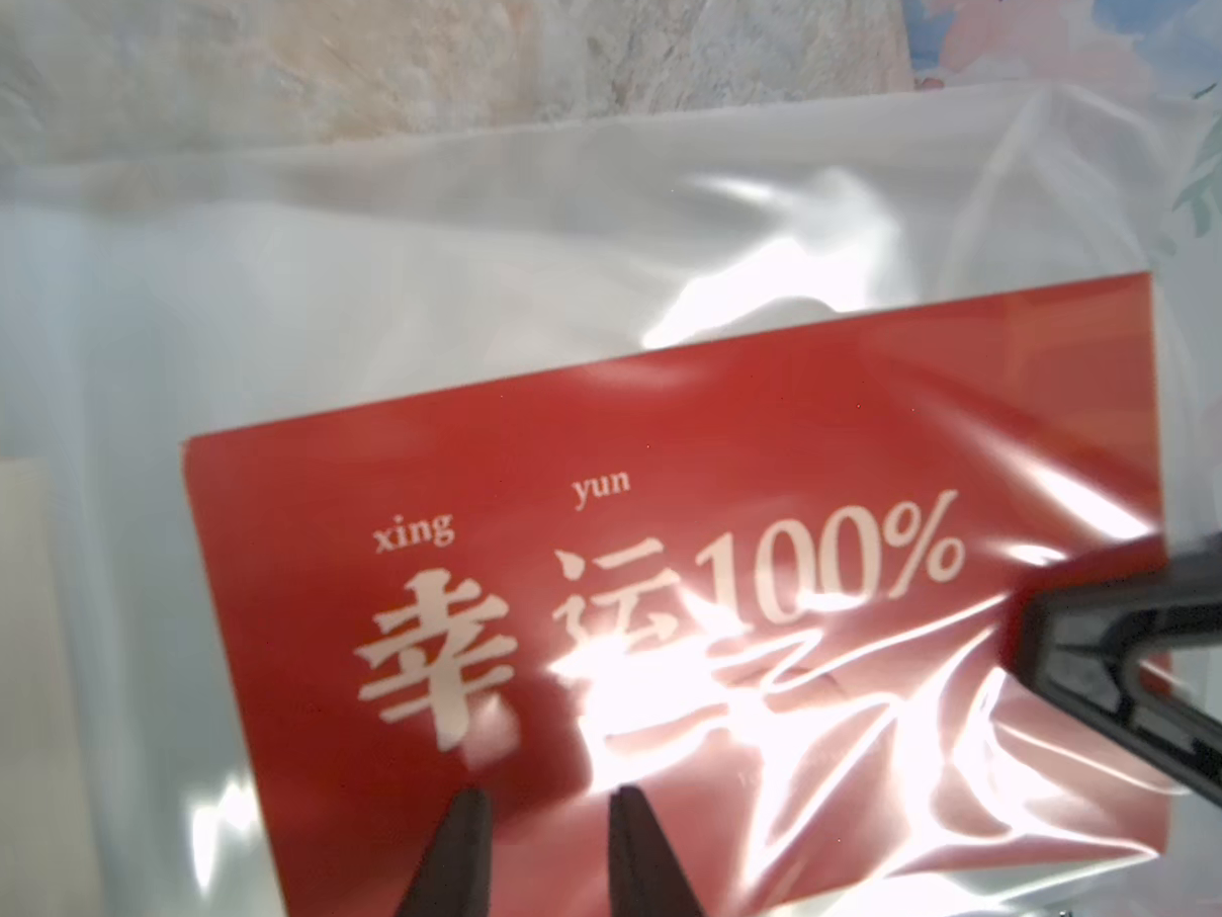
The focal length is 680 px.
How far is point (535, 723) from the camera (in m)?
0.106
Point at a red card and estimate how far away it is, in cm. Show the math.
Position in the image: (670, 570)
Opposite edges: (662, 353), (766, 908)
Apparent size = √((766 - 662)² + (908 - 353)²) = 565 px
True size ≈ 9.5 cm
Depth = focal length · true size / apparent size = 680 · 9.5 / 565 = 11.4 cm
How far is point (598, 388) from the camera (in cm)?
10.5
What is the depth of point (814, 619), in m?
0.114
